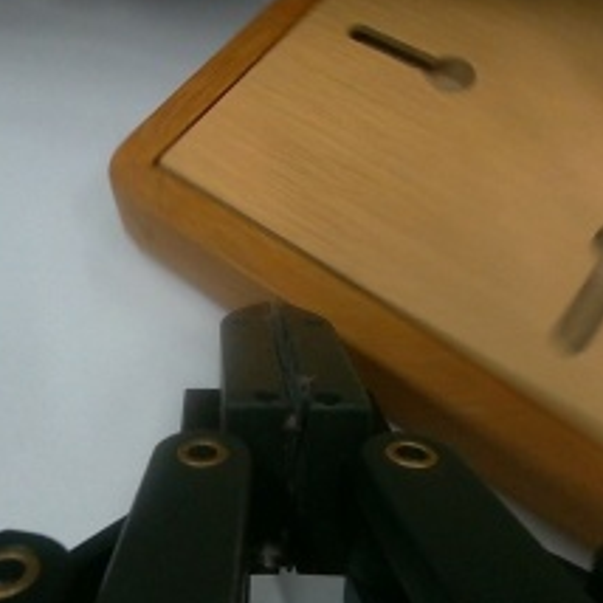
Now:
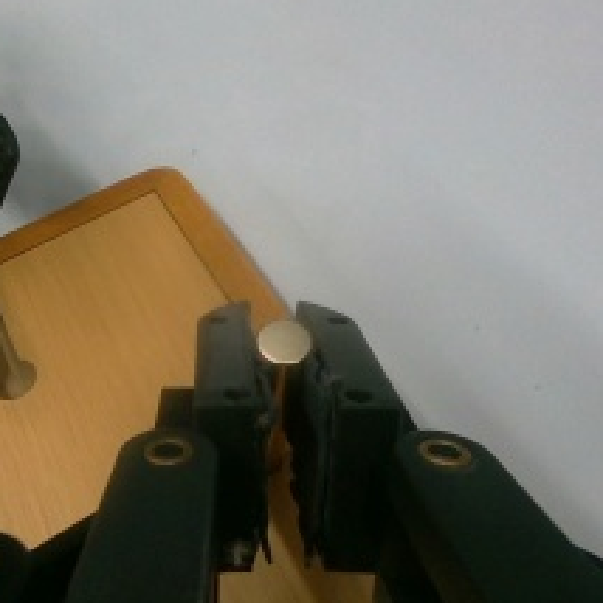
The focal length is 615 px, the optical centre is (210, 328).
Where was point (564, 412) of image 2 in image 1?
out of view
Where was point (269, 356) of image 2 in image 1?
moved
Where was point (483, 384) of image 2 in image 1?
out of view
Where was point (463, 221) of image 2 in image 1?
out of view
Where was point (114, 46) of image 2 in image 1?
out of view
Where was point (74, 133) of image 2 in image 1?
out of view
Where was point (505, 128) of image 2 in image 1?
out of view
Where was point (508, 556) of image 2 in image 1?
on the gripper
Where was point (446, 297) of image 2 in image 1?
out of view
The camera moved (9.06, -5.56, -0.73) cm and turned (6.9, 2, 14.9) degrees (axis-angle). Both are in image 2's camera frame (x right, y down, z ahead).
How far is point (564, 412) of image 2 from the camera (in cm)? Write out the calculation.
Match in image 1: out of view, so can't triangulate
Depth ≈ 13.5 cm
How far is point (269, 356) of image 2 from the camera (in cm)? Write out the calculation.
Match in image 1: it moved, so can't triangulate
Depth ≈ 8.2 cm
